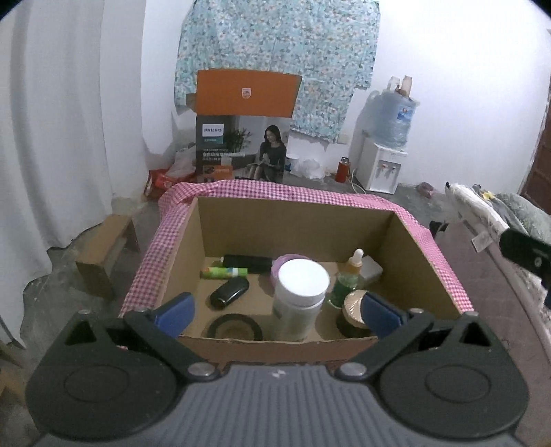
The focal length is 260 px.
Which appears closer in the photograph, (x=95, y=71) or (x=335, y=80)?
(x=95, y=71)

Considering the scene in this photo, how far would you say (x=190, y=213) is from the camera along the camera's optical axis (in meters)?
0.320

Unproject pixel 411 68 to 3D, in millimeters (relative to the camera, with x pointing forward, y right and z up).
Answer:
(1463, 1007, 1260)

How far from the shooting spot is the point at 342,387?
53mm

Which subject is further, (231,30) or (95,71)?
(231,30)

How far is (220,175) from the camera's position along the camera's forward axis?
4.086ft

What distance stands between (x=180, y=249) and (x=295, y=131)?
5.697 feet

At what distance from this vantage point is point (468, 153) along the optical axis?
1.825 meters

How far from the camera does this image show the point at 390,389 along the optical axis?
0.163ft

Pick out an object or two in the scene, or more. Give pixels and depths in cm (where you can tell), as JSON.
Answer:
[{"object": "pink checked cloth", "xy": [444, 261], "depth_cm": 47.8}, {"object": "small wooden stool", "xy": [106, 250], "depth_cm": 77.5}, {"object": "black case", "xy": [248, 263], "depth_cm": 39.3}, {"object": "gold-lidded jar", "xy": [354, 305]}, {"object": "white curtain", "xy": [51, 120]}, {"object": "purple lid", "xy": [279, 264]}]

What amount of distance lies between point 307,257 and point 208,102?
91.5cm

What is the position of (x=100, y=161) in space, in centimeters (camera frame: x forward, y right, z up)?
(110.3, -96.3, 39.0)

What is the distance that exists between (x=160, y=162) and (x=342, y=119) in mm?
1324

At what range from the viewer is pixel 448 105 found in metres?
1.599

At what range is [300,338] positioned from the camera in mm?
290

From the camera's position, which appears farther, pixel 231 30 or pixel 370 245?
pixel 231 30

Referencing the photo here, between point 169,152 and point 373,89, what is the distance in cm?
155.9

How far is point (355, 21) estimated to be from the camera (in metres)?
1.291
